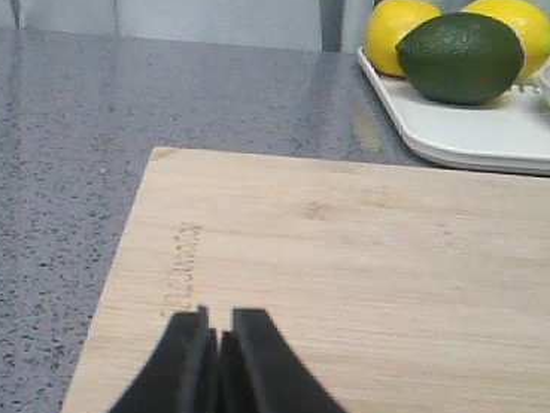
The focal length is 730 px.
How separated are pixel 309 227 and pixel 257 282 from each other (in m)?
0.053

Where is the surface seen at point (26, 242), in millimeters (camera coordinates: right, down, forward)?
(-107, 15, 308)

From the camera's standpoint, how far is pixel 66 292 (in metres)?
0.276

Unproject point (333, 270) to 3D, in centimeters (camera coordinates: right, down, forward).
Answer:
(2.2, 2.4, 28.0)

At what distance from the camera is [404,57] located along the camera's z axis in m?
0.536

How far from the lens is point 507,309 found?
270 mm

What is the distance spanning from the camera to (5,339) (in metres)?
0.247

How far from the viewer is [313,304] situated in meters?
0.257

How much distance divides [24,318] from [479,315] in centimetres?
16.1

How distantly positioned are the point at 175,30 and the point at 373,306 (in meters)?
0.473

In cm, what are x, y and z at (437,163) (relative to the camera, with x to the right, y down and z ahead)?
(9.5, -2.6, 43.8)

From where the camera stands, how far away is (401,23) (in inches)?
22.62

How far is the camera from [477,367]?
9.30 inches

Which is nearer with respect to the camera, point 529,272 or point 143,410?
point 143,410

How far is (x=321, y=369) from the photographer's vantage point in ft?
0.738

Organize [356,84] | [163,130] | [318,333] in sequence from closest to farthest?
[318,333], [163,130], [356,84]

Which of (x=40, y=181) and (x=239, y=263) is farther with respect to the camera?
(x=40, y=181)

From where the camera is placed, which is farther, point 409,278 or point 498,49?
point 498,49

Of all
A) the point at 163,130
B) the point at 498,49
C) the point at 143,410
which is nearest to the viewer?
the point at 143,410

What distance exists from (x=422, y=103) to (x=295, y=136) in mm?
128

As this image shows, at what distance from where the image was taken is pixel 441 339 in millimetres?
248

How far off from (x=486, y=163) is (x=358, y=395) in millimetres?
246

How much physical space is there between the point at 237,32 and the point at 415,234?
1.345ft
